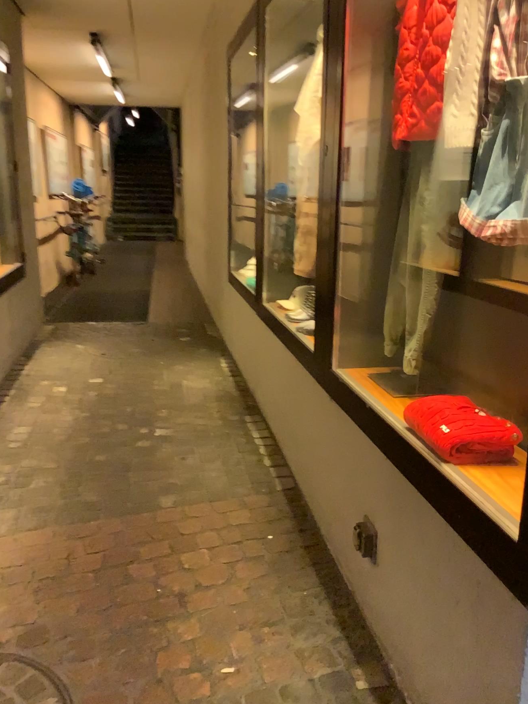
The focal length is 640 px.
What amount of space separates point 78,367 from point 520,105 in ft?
11.8

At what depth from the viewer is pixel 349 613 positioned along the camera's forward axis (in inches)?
77.0

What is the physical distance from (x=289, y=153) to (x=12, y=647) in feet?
7.59

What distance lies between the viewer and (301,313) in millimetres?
2488

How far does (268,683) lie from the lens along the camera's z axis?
168 cm

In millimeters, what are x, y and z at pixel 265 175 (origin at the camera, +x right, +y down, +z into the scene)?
(7, -955, 3429)

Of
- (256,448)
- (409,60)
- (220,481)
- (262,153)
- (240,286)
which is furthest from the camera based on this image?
(240,286)

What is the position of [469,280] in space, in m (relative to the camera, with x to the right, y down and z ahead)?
(0.56, -0.20, 1.73)

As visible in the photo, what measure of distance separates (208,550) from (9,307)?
2.82 metres

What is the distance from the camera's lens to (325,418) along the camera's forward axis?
7.22 ft

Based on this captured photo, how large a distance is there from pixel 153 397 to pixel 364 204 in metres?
2.17

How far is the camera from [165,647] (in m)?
1.81

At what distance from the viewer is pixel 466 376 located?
1757 millimetres

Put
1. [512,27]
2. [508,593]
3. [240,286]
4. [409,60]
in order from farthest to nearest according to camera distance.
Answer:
[240,286], [409,60], [512,27], [508,593]

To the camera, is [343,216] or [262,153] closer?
[343,216]

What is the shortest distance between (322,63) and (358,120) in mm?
246

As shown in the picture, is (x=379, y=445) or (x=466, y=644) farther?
(x=379, y=445)

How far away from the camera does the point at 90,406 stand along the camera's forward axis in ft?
12.0

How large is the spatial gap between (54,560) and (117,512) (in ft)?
1.21

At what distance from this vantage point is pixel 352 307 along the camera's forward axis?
7.09 feet

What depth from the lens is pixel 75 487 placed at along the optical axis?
271cm

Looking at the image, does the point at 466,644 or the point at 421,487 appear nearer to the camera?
the point at 466,644

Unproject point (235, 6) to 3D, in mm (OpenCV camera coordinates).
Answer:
(-189, -2269, 4163)
